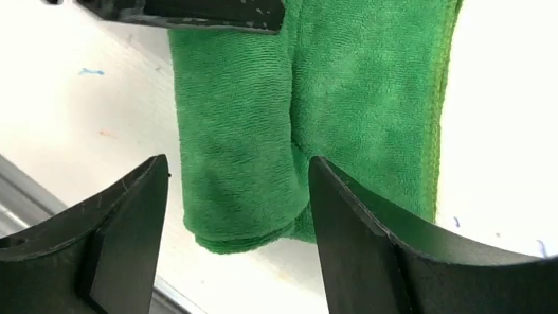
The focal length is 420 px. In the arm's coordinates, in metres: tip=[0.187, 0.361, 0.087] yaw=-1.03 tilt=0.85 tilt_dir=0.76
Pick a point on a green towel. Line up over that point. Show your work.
Green towel: pixel (344, 88)
Spot straight below the gripper: (254, 156)
Offset right in the image ~ 0.036 m
Offset up in the image ~ 0.029 m
Image right, in the arm's axes = (cos(yaw), sin(yaw)) = (cos(-1.03), sin(-1.03)) = (0.515, -0.857)
Image up, in the arm's axes = (-sin(yaw), cos(yaw)) = (0.857, 0.515)
Move = offset right * image right + offset up * image up = 0.036 * (0.515, -0.857) + 0.029 * (0.857, 0.515) = (0.043, -0.016) m
New position = tip + move = (0.187, 0.361) + (0.043, -0.016) = (0.230, 0.345) m
Distance to move = sqrt(0.043**2 + (-0.016)**2) = 0.046 m
Lined up already (within 0.02 m)? 0.046 >= 0.02, so no
